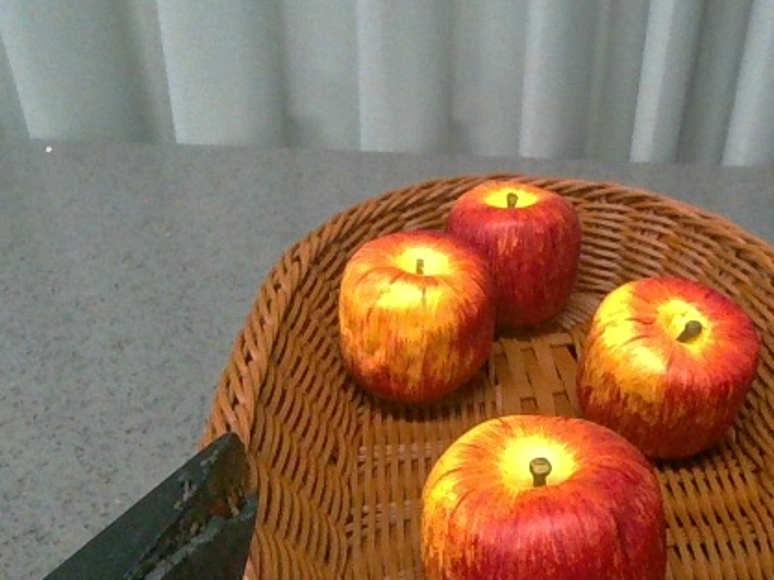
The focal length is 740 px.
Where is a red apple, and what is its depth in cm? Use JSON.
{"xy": [415, 288], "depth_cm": 29.4}
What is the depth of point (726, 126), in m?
0.665
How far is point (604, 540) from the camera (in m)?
0.193
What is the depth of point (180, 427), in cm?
33.3
